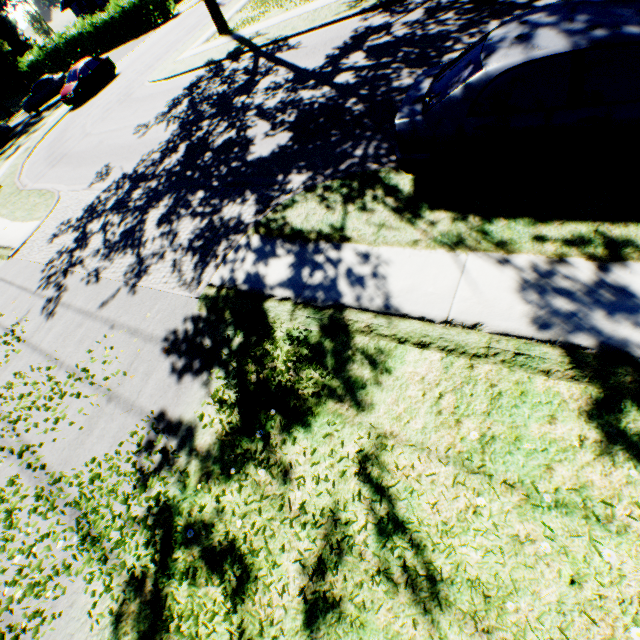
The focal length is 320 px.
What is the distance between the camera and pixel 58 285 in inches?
338

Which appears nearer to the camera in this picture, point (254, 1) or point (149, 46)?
point (254, 1)

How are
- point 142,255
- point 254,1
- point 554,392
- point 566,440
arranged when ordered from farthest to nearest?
1. point 254,1
2. point 142,255
3. point 554,392
4. point 566,440

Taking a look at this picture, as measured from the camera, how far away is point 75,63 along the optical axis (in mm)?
42625

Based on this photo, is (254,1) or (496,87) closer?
(496,87)

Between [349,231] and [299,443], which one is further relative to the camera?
[349,231]

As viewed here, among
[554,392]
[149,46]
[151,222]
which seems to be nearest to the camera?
[554,392]

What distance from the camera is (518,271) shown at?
3.88m

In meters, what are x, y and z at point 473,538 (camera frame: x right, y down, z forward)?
(1.34, 1.91, 2.80)

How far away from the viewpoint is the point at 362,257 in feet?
16.2

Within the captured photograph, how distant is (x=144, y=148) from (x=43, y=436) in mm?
11046

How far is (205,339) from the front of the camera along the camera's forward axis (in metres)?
5.39

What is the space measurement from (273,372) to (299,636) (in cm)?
265

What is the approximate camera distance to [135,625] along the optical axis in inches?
134

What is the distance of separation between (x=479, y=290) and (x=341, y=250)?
218cm

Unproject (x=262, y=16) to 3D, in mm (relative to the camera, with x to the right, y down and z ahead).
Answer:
(-3055, -16123, 17000)

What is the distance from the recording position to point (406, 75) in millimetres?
7762

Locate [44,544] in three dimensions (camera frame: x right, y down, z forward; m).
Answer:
(-3.76, 3.07, 4.37)

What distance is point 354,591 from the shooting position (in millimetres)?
2902

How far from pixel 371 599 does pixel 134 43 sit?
4667cm

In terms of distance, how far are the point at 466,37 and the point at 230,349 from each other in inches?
362

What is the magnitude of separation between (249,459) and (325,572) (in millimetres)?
1459

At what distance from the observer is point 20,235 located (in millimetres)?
11820
